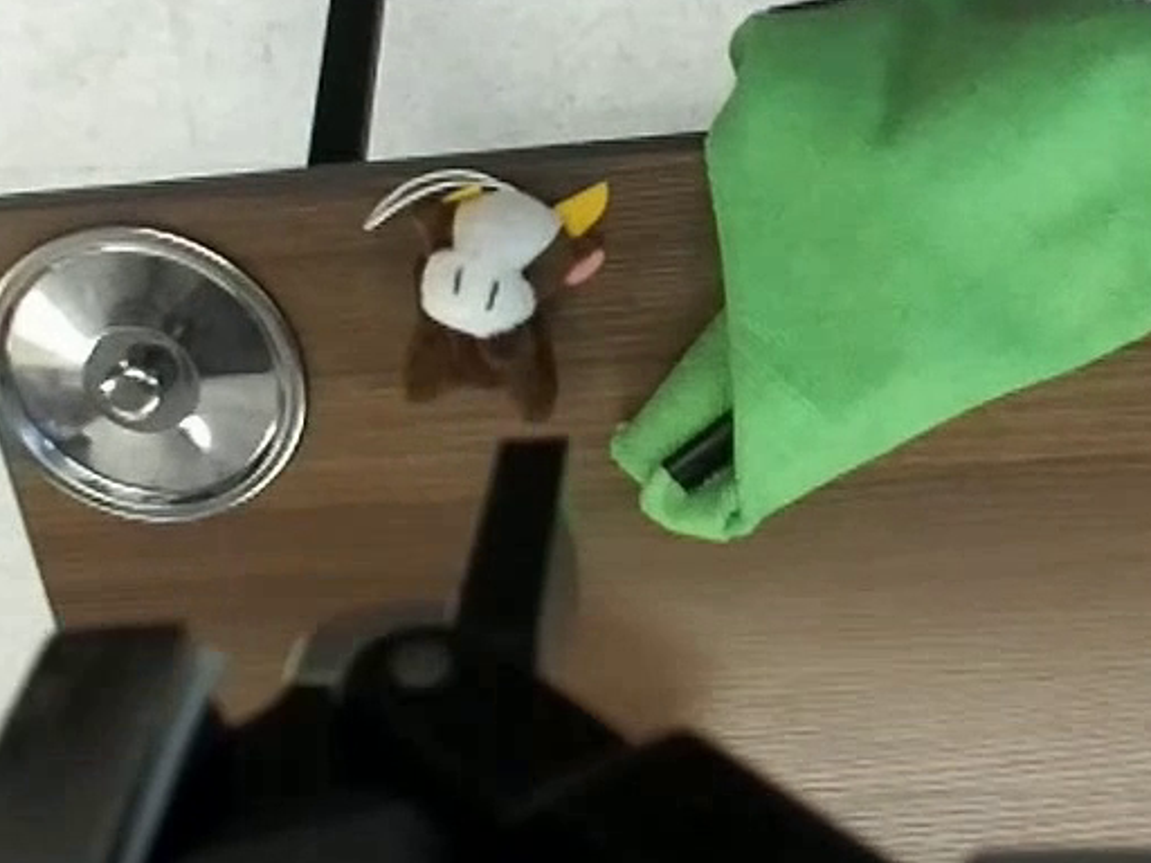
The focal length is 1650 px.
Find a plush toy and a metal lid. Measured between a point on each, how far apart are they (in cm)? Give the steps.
Plush toy: pixel (513, 246), depth ≈ 45.1 cm
Metal lid: pixel (144, 374), depth ≈ 49.8 cm
Offset in the image plane ≈ 12.4 cm
Depth offset = 49.8 - 45.1 = 4.7 cm
Distance = sqrt(offset in the image plane^2 + depth offset^2) = sqrt(12.4^2 + 4.7^2) = 13.3 cm
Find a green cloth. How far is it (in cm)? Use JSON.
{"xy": [1023, 178], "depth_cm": 42.8}
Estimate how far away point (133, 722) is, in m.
0.104
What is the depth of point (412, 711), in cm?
10.9
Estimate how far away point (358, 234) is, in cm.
48.0
